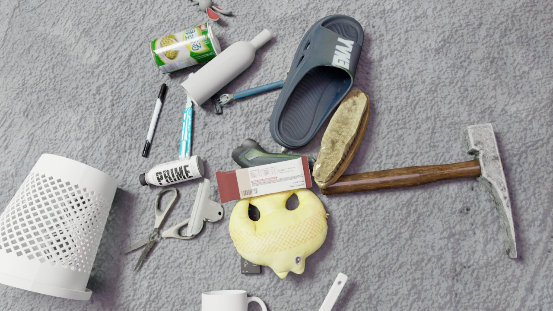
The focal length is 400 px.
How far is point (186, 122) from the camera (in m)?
0.755
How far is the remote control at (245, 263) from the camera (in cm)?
69.9
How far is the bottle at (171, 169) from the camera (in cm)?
72.8
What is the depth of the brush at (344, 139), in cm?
68.7
